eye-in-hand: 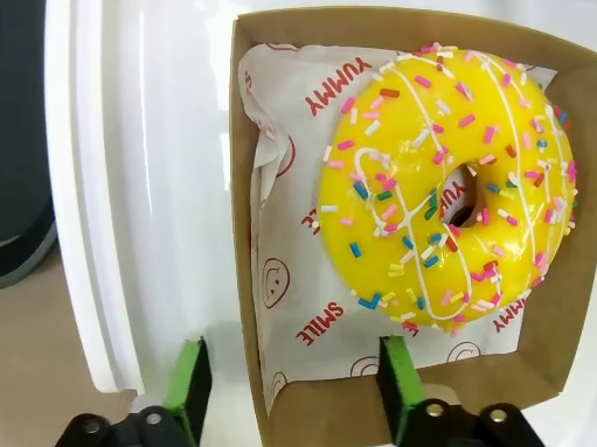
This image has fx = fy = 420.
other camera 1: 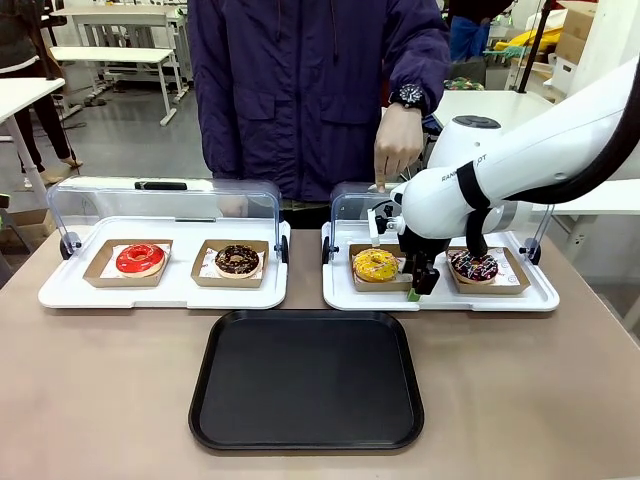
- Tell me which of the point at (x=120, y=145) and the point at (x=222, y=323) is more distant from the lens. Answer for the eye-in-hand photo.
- For the point at (x=120, y=145) versus the point at (x=222, y=323), the deeper object is the point at (x=222, y=323).
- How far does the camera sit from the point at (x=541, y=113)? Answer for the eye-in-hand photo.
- In camera coordinates, the point at (x=541, y=113) has a depth of 11.1 centimetres.
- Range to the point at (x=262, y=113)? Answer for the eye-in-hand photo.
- The point at (x=262, y=113) appears at a camera distance of 12.9 centimetres.
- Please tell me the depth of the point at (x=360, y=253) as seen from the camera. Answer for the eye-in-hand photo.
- The estimated depth of the point at (x=360, y=253) from the camera is 11.8 centimetres.
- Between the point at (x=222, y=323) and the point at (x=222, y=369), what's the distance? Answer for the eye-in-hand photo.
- The straight-line distance between the point at (x=222, y=323) and the point at (x=222, y=369) is 2.1 centimetres.
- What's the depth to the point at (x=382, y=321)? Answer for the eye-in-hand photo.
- Relative to the camera, the point at (x=382, y=321) sits at a depth of 16.1 centimetres.
